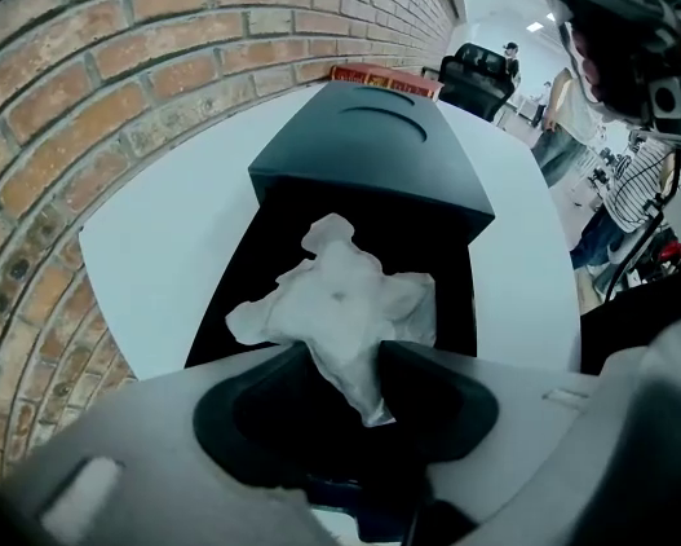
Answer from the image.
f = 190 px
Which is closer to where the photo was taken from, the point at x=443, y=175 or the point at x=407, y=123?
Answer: the point at x=443, y=175
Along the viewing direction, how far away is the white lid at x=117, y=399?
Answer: can't see any white lid
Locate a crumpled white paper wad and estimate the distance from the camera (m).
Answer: x=339, y=299, 0.100 m
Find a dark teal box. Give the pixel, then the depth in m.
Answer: x=368, y=155, 0.113 m
